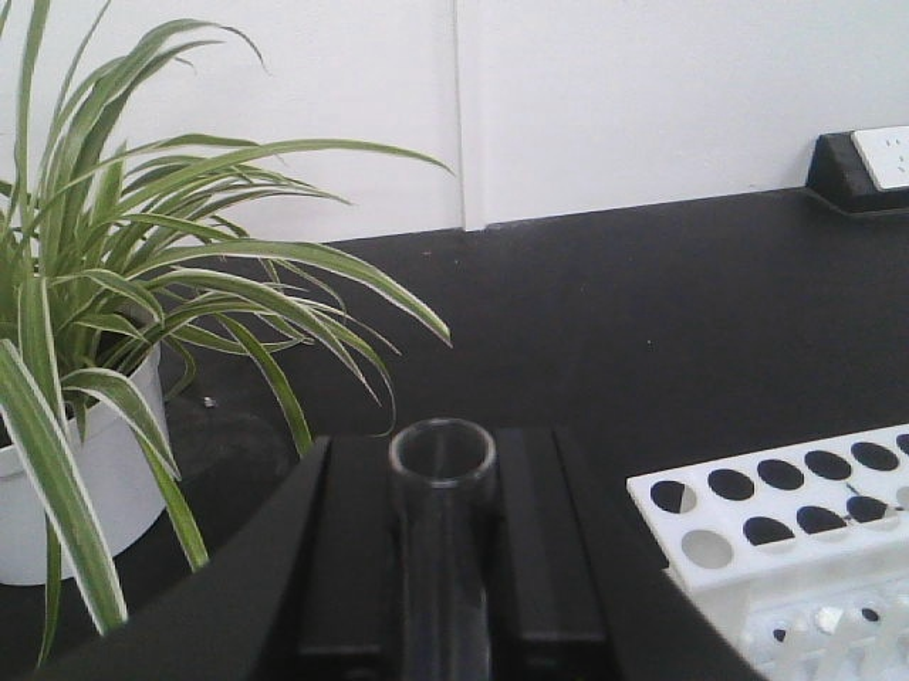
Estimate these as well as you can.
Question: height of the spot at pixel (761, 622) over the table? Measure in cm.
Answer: It's 3.3 cm up.

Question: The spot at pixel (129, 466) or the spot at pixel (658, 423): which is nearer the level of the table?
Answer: It's the spot at pixel (658, 423).

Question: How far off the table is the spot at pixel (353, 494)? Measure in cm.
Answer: Its height is 30.8 cm.

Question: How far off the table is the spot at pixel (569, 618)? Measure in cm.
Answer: It's 31.6 cm up.

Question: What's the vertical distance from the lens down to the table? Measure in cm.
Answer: The camera is at 38.4 cm.

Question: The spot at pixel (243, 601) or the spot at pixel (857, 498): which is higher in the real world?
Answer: It's the spot at pixel (243, 601).

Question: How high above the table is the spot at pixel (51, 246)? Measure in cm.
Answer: Its height is 20.2 cm.

